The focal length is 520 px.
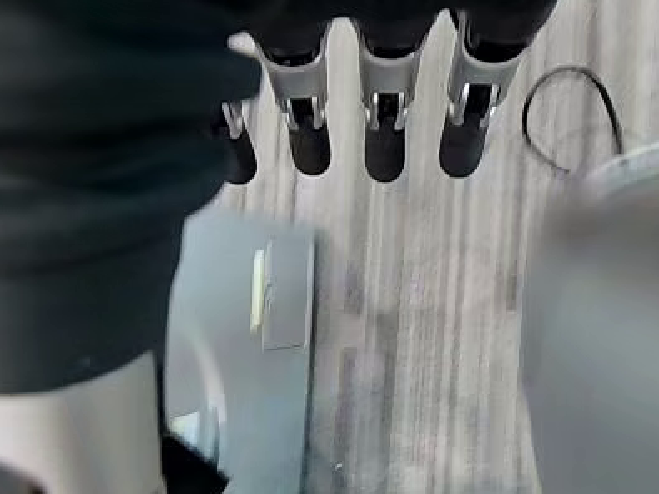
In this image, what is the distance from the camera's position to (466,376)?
60.6cm

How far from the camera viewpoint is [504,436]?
0.577 meters

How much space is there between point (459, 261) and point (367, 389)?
0.209 meters

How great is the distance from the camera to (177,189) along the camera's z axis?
0.228ft

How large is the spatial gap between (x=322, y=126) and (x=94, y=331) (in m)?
0.120

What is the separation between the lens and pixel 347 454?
0.689 meters

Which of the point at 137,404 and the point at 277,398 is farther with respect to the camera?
the point at 277,398

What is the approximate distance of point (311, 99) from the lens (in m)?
0.159

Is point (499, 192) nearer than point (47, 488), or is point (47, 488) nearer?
point (47, 488)

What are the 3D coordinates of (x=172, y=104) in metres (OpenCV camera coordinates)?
(-0.018, -0.016, 0.064)

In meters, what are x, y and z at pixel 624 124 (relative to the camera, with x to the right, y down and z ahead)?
(0.303, -0.125, 0.536)

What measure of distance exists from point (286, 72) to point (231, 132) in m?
0.022

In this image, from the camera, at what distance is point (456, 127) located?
0.169m

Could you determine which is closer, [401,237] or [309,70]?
[309,70]

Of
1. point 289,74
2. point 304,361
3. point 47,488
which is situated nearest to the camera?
point 47,488

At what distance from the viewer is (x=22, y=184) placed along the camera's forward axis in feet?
0.182

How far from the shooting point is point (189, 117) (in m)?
0.067

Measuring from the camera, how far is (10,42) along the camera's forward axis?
0.049 m

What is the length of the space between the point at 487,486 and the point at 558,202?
1.089ft

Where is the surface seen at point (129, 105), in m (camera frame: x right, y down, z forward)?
(-0.021, -0.015, 0.059)

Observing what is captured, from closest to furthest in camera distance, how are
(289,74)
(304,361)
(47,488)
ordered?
(47,488) < (289,74) < (304,361)

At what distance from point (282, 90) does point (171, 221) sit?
0.305ft

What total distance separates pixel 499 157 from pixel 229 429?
1.381 feet
